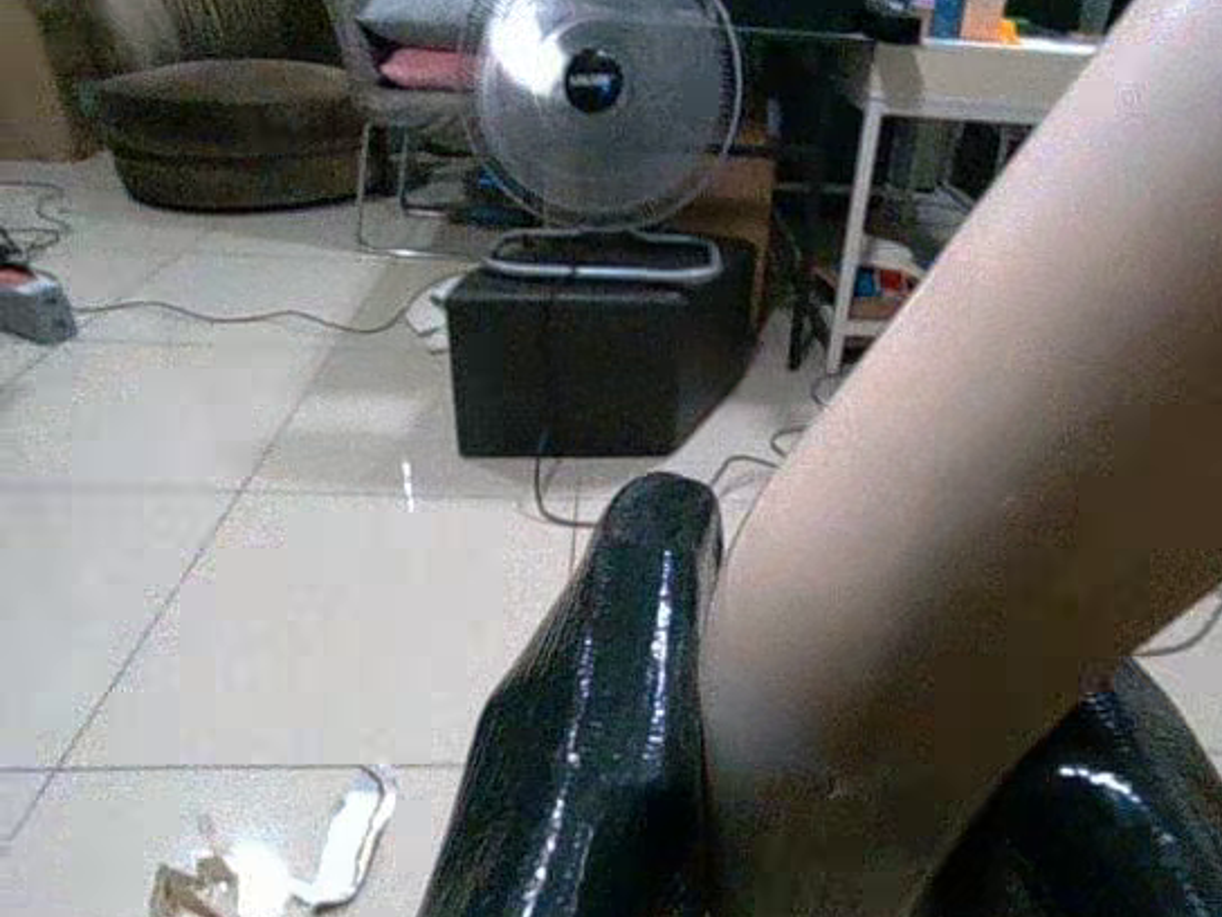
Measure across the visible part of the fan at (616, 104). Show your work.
Real size ≈ 38.7 cm
Opposite edges: (472, 104), (737, 104)
Apparent size = 737 - 472 = 265 px
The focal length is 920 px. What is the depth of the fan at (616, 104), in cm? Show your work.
Depth = focal length · real size / apparent size = 920 · 38.7 / 265 = 134.4 cm
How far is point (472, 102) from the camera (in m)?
1.336
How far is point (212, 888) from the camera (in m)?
0.822
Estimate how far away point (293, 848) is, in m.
0.881
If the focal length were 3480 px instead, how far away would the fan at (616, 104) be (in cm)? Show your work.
Depth = focal length · real size / apparent size = 3480 · 38.7 / 265 = 508.2 cm
